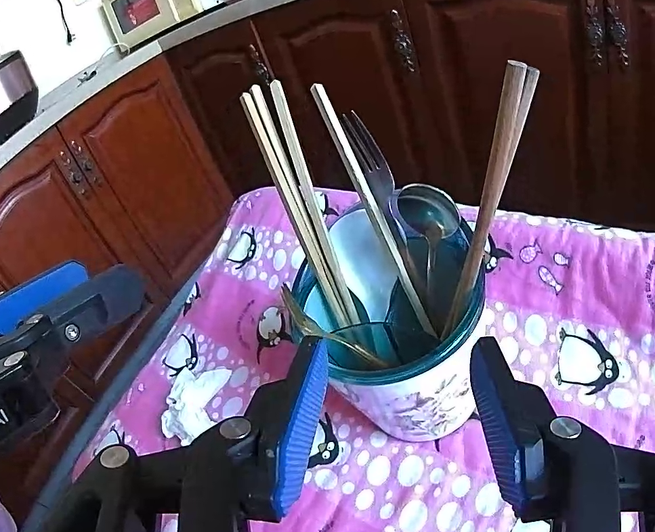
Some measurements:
> How far apart, point to point, are the surface at (342, 103) and the surface at (434, 468)? Roughly is fine.
Roughly 905 millimetres.
> At what distance from the camera does the surface at (434, 468) appear? Roughly is fine.
Somewhere near 266 millimetres.
> The surface at (342, 103) is how far from the camera? Roughly is fine.
Approximately 984 millimetres.
> Compared with the surface at (57, 270), is the surface at (368, 394) closer to the camera?
No
> The surface at (531, 30): less than 1000 millimetres from camera?
Yes
